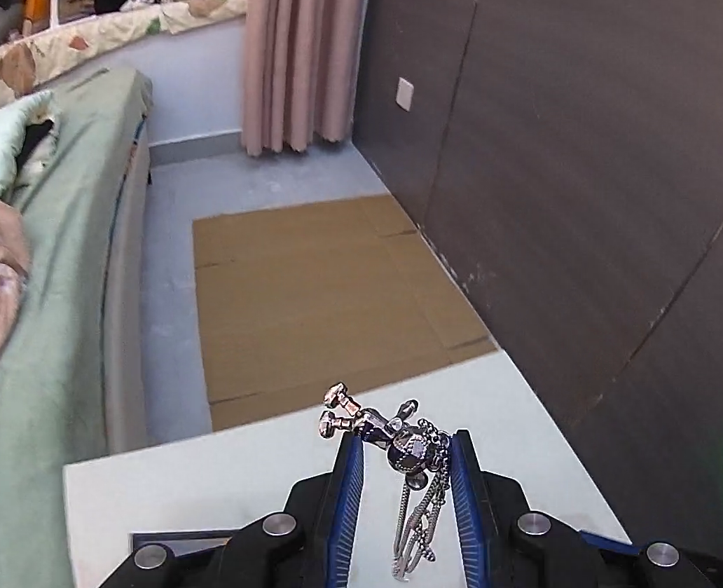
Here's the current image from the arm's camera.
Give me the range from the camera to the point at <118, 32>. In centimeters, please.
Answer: About 115.0 cm.
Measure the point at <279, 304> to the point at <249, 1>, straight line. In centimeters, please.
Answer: Looks like 104.7 cm.
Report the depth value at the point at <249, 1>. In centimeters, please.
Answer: That's 118.8 cm.
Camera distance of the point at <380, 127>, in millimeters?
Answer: Close to 1501 mm.
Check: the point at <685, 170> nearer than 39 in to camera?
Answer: yes
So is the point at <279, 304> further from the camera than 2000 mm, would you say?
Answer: no
